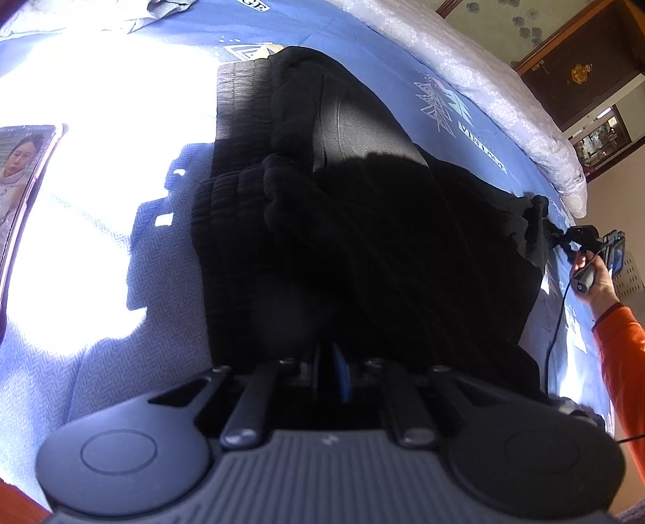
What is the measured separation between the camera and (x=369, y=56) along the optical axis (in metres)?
0.432

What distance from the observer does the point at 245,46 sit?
26.7 centimetres

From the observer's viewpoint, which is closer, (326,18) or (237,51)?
(237,51)

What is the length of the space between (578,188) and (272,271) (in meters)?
1.212

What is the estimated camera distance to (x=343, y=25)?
464mm

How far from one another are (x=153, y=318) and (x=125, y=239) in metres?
0.048

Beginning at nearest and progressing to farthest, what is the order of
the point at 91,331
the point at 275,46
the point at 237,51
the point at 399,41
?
the point at 91,331, the point at 237,51, the point at 275,46, the point at 399,41

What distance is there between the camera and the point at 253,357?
0.135 metres

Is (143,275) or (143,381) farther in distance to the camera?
(143,275)

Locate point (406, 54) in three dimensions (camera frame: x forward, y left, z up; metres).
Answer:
(0.574, -0.189, 0.548)

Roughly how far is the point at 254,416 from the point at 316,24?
0.591 meters

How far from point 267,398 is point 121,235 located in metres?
0.128

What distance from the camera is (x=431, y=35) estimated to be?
0.599 m

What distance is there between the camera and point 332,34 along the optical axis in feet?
1.339

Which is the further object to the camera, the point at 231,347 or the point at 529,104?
the point at 529,104

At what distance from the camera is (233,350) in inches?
5.29

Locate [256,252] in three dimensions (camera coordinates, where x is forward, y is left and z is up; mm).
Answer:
(143, 36, 12)

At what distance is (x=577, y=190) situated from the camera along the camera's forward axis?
31.86 inches

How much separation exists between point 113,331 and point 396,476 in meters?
0.137

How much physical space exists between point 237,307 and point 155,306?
4.4cm

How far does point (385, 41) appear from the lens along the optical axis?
1.784 ft

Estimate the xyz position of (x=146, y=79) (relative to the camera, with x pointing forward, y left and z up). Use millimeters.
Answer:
(183, 160, 173)

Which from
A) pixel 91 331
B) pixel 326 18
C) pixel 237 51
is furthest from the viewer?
pixel 326 18
